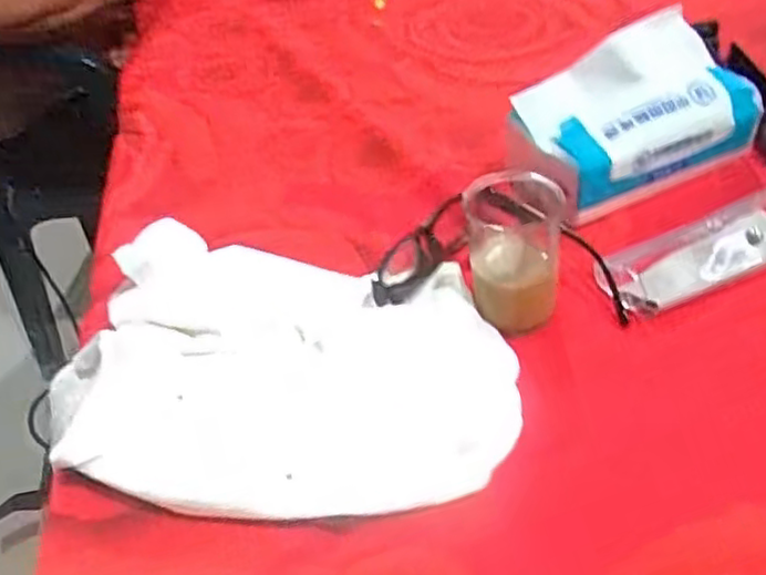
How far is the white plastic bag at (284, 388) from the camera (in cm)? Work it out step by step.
Opposite edges: (61, 370), (516, 444)
Actual size ≈ 24.8 cm
Size in pixels = sqrt((516 - 61)^2 + (444 - 370)^2) = 461 px
Focal length ≈ 740 px
Distance from the camera = focal length * actual size / size in pixels = 740 * 24.8 / 461 = 39.8 cm
